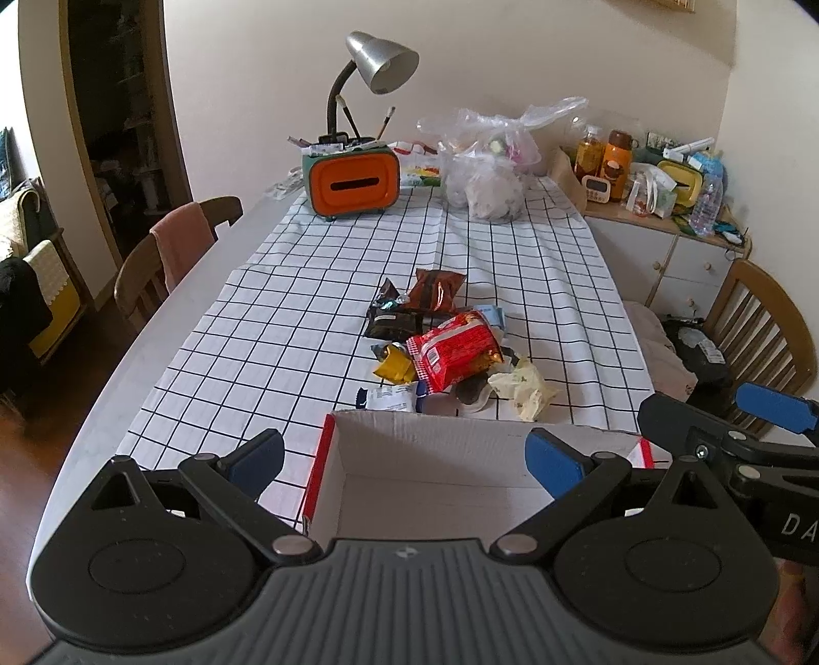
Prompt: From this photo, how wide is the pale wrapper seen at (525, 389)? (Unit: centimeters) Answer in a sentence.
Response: Width-wise, the pale wrapper seen at (525, 389) comes in at 5.9 cm.

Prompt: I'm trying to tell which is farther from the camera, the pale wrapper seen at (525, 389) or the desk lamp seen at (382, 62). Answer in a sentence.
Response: Of the pale wrapper seen at (525, 389) and the desk lamp seen at (382, 62), the more distant from the viewpoint is the desk lamp.

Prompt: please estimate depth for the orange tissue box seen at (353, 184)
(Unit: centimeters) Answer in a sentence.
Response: Measured from the camera, the orange tissue box seen at (353, 184) is 72.5 cm away.

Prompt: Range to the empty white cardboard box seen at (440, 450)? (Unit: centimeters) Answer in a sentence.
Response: From where the picture was taken, the empty white cardboard box seen at (440, 450) is about 32.8 cm away.

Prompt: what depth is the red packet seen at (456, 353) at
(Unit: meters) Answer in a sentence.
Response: The estimated depth of the red packet seen at (456, 353) from the camera is 0.430 m.

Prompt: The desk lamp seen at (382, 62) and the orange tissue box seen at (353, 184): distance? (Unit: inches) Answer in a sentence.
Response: The distance of the desk lamp seen at (382, 62) from the orange tissue box seen at (353, 184) is about 11.4 in.

